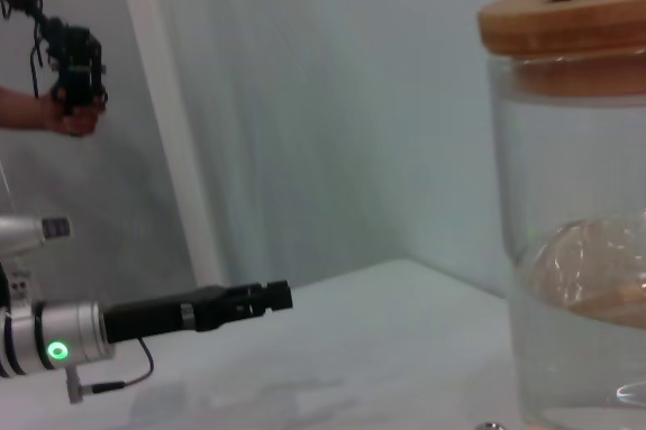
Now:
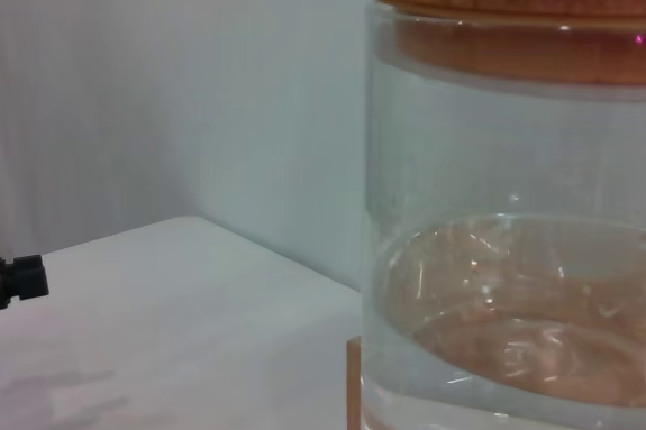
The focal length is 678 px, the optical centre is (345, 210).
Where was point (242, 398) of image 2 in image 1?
[443, 407]
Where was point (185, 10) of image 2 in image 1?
[392, 75]
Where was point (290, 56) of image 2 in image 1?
[481, 104]
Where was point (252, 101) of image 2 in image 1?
[450, 147]
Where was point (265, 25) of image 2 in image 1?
[458, 79]
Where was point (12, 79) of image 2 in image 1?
[259, 148]
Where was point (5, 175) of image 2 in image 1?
[254, 229]
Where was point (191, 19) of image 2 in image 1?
[396, 82]
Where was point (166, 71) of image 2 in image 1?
[378, 129]
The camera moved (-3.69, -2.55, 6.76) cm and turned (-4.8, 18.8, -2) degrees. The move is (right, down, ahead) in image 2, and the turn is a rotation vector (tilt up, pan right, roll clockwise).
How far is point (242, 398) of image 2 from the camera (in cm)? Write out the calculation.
Same point in image 1: (443, 407)
Lens distortion: small
With the camera's turn undone = (443, 407) rotated by (4.8, -18.8, 2) degrees = (213, 347)
Parallax in y = 347 - 398 = -51 px
Pixels from centre = 347 - 210 = 137 px
Depth = (focal length * move down - pixels from centre * move ahead) / parallax = (678 * (-2.55) - 137 * 6.76) / (-51) = (-1728.9 - 926.12) / (-51) = -2655.02 / (-51) = 52.1 cm
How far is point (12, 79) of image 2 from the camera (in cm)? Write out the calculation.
Same point in image 1: (259, 148)
Lens distortion: small
With the camera's turn undone = (259, 148) rotated by (4.8, -18.8, 2) degrees = (15, 73)
Parallax in y = 73 - 79 = -6 px, too small to triangulate
Depth ~ 100.9 cm
